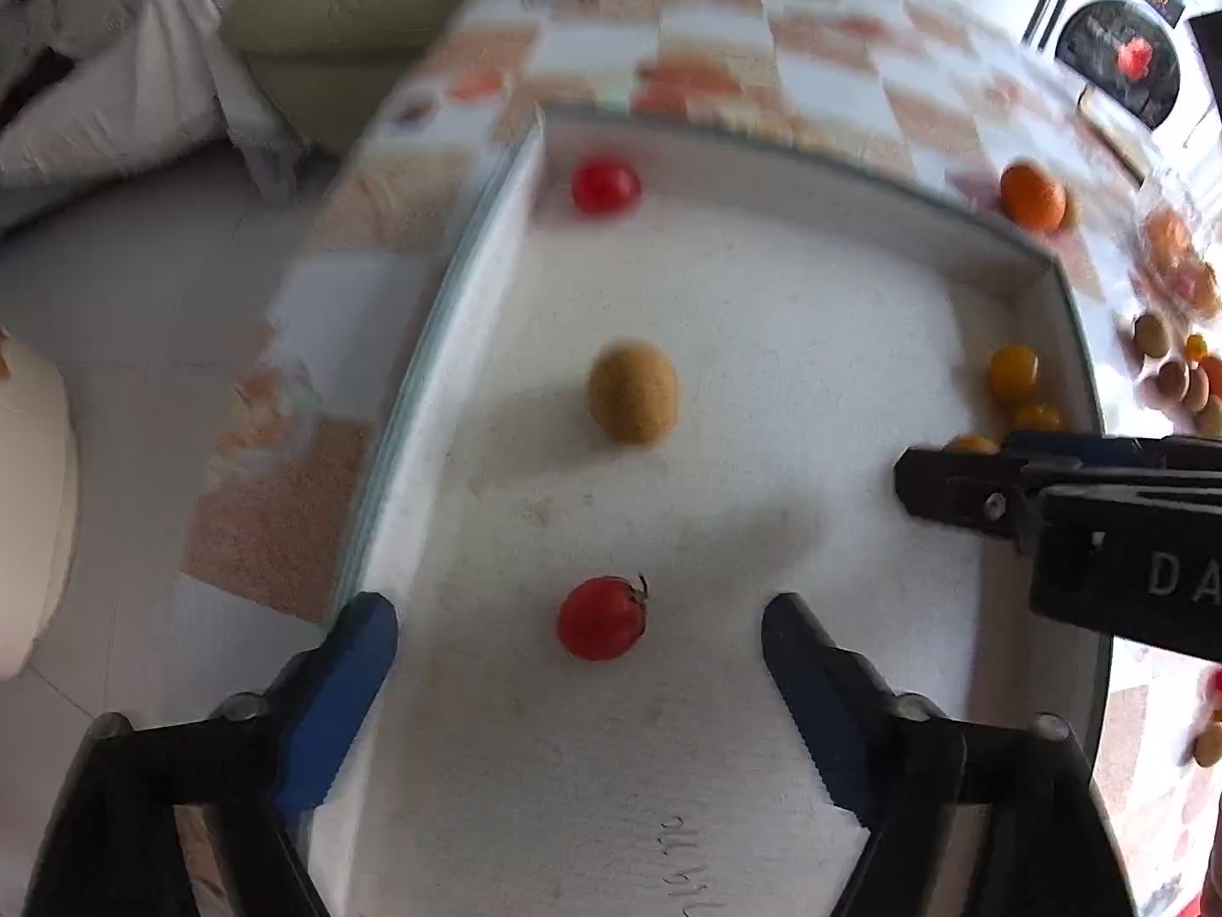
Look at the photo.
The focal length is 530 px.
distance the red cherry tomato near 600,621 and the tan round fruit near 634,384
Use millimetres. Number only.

55

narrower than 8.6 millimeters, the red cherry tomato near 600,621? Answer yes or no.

No.

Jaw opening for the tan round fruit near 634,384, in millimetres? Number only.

22

